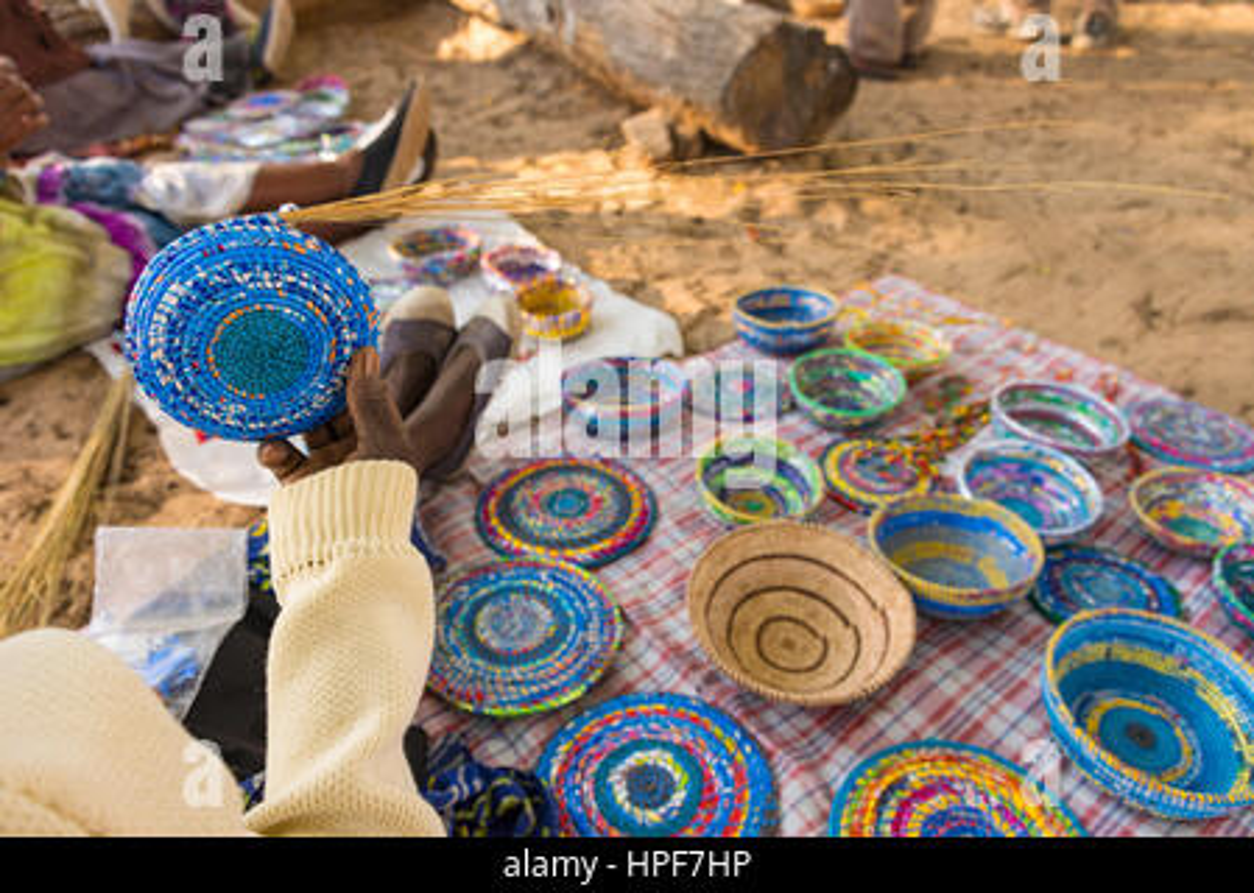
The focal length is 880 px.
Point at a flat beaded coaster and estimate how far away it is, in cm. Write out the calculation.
Location: (247, 330)
Edge pixels: (127, 341), (375, 316)
Span in pixels = √((375 - 127)² + (341 - 316)²) = 249 px
Actual span ≈ 14.5 cm
Depth = focal length · actual span / span in pixels = 880 · 14.5 / 249 = 51.2 cm
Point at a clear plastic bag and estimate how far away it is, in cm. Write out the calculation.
Location: (168, 601)
Edge pixels: (166, 704), (174, 528)
Span in pixels = √((174 - 166)² + (704 - 528)²) = 176 px
Actual span ≈ 13.7 cm
Depth = focal length · actual span / span in pixels = 880 · 13.7 / 176 = 68.5 cm
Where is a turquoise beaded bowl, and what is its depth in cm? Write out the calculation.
Location: (959, 553)
Edge pixels: (869, 528), (1037, 576)
Span in pixels = √((1037 - 869)² + (576 - 528)²) = 175 px
Actual span ≈ 14.8 cm
Depth = focal length · actual span / span in pixels = 880 · 14.8 / 175 = 74.4 cm
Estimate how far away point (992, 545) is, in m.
0.750
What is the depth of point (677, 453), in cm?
90.3
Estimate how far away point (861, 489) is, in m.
0.831
